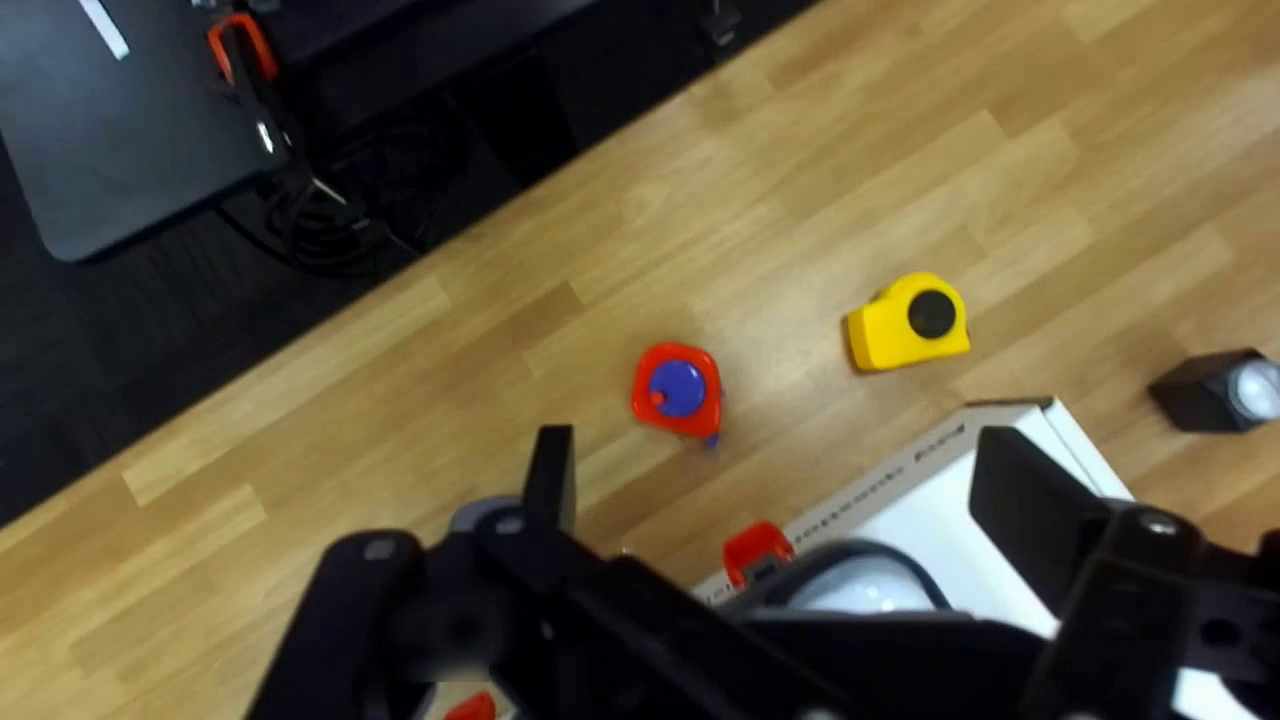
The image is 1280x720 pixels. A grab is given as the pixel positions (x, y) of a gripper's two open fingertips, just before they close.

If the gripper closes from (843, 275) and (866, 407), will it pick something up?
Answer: Yes

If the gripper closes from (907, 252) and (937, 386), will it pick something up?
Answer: Yes

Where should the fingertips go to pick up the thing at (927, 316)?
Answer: [[886, 267], [913, 379]]

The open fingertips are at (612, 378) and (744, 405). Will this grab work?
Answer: Yes

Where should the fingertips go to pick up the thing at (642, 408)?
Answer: [[640, 438], [714, 340]]

